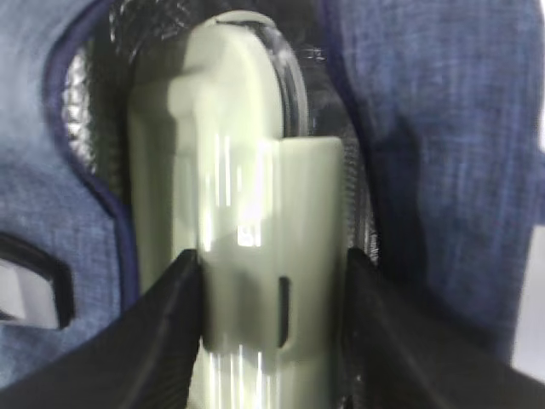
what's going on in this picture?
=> a gripper with two dark fingers is over an open blue fabric bag with a shiny silvery lining and pale green plastic containers inside.
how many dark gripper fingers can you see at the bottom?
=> two
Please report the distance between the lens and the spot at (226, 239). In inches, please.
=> Maybe 4 inches.
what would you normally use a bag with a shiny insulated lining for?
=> keeping food or drinks cool or warm
